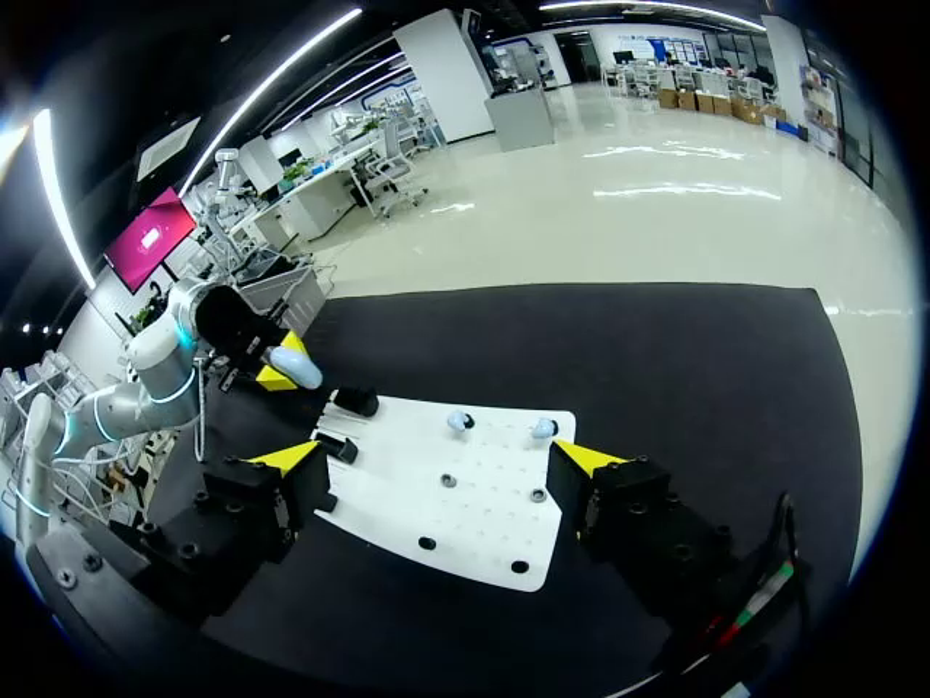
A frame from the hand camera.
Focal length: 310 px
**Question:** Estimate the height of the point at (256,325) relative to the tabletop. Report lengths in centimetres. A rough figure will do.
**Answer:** 13 centimeters

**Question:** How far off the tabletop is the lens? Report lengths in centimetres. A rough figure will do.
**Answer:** 26 centimeters

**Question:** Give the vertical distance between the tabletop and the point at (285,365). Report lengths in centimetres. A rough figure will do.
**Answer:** 12 centimeters

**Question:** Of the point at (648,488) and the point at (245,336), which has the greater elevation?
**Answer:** The point at (648,488)

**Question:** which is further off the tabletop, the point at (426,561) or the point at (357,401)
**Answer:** The point at (357,401)

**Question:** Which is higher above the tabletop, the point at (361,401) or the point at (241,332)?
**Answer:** The point at (241,332)

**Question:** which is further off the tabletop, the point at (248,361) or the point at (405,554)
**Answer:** The point at (248,361)

